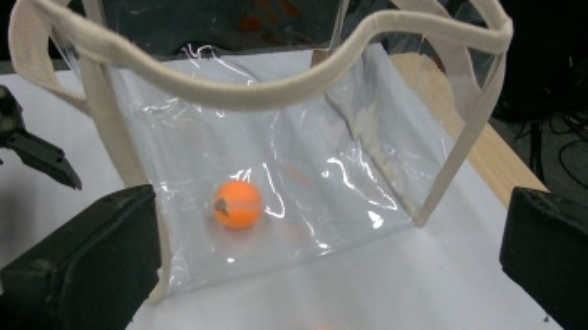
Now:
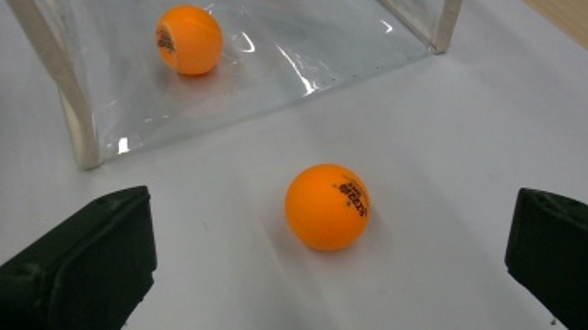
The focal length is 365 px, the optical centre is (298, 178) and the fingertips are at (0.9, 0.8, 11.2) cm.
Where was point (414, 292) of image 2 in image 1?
out of view
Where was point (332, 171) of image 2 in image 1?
out of view
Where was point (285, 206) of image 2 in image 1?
out of view
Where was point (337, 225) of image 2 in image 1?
out of view
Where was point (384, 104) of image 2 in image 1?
[373, 269]
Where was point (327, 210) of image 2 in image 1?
out of view
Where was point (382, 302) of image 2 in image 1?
out of view
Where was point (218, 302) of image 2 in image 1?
out of view
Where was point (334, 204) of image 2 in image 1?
out of view
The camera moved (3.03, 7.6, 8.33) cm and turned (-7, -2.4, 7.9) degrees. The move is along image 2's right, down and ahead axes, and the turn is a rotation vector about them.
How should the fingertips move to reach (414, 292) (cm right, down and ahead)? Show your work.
In image 1: out of view, so can't triangulate
Depth ≈ 16.9 cm
Right of the camera = (x - centre x) · depth / focal length = (414 - 298) · 16.9 / 365 = 5.4 cm
Down from the camera = (y - centre y) · depth / focal length = (292 - 178) · 16.9 / 365 = 5.3 cm
Offset = (right, down, depth) - fingertips = (5.4, 5.3, 16.9) - (0.9, 0.8, 11.2) = (4.5, 4.5, 5.7) cm
Is that point where the fingertips would close? no
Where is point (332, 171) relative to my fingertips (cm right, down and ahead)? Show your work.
In image 1: out of view, so can't triangulate
Depth ≈ 16.0 cm
Right of the camera = (x - centre x) · depth / focal length = (332 - 298) · 16.0 / 365 = 1.5 cm
Down from the camera = (y - centre y) · depth / focal length = (171 - 178) · 16.0 / 365 = -0.3 cm
Offset = (right, down, depth) - fingertips = (1.5, -0.3, 16.0) - (0.9, 0.8, 11.2) = (0.6, -1.1, 4.8) cm
Is that point where the fingertips would close? no
